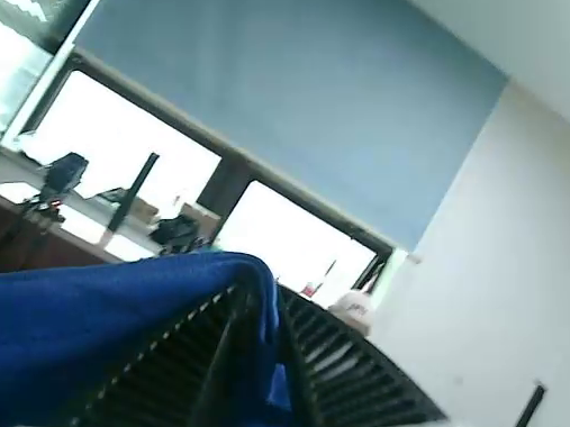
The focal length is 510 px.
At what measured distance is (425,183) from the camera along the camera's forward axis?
2747 mm

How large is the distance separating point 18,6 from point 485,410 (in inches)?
119.31

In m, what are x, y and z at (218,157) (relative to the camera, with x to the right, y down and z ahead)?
(-0.352, -0.296, 2.699)

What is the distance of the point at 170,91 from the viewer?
2.486 meters

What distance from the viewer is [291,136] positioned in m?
2.595

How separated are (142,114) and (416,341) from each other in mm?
1924

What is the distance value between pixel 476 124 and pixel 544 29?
55.6cm

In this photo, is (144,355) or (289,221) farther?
(289,221)

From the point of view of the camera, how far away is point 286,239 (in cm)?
281.5

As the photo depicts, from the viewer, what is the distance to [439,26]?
8.935ft

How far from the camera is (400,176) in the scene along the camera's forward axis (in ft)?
8.912

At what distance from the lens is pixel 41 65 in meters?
2.326

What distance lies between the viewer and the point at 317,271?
9.377 ft

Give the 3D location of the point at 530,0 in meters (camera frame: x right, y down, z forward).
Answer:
(1.137, -0.989, 2.355)

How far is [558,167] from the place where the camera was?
2948 mm

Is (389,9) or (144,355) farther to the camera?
(389,9)

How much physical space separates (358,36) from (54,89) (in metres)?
1.529

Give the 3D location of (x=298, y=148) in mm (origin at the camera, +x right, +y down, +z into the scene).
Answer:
(69, -333, 2606)

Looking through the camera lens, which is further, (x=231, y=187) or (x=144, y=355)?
(x=231, y=187)

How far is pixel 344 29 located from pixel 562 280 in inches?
75.96

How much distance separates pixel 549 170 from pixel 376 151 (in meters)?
1.087
